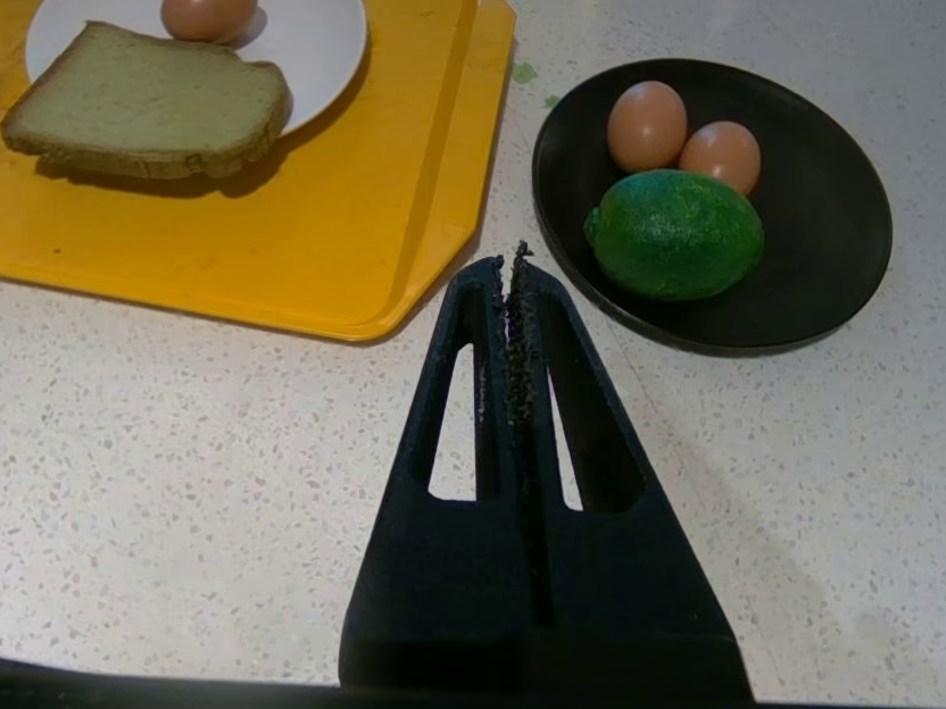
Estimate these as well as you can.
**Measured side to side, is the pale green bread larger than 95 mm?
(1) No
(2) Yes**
2

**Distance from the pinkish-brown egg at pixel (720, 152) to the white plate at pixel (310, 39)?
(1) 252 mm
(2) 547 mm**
1

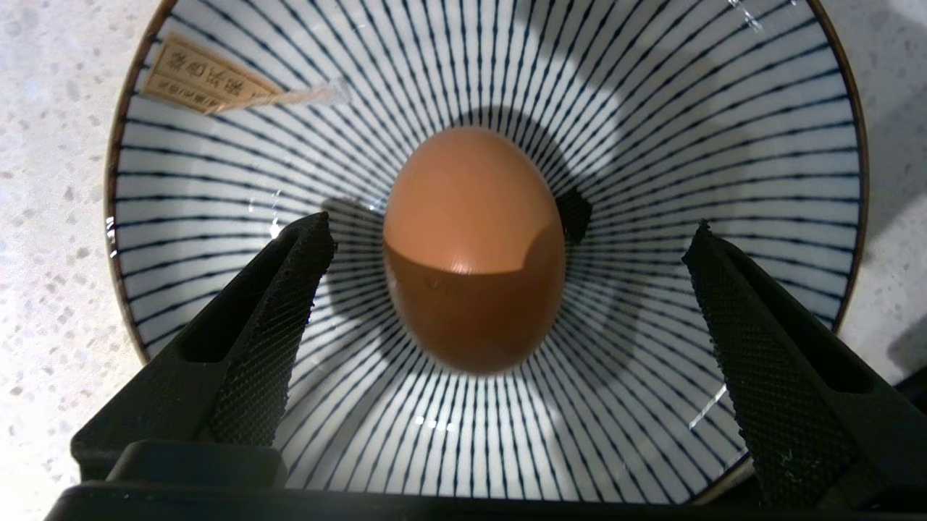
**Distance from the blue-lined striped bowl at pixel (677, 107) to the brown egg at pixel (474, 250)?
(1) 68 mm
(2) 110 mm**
1

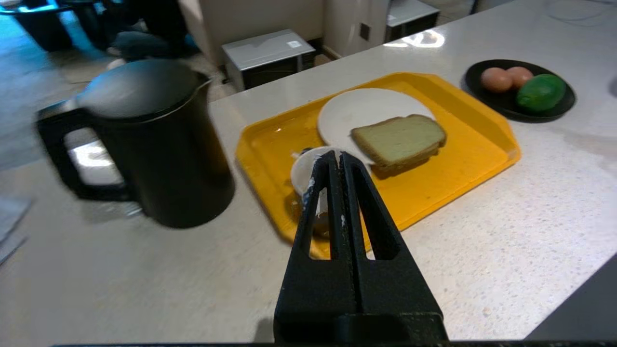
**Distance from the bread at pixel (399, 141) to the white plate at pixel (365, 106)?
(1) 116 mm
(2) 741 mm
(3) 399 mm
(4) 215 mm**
1

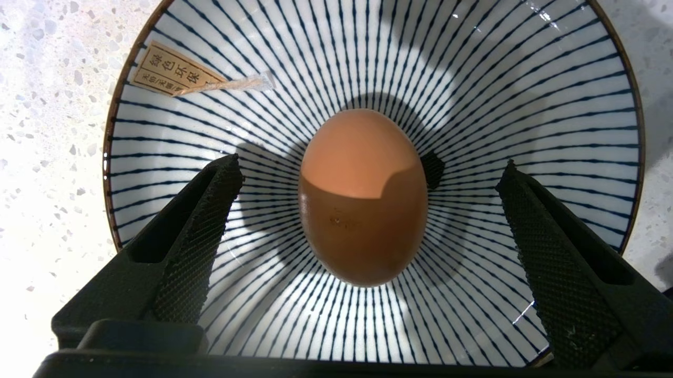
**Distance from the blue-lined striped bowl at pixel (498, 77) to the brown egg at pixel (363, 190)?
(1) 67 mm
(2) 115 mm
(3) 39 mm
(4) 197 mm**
1

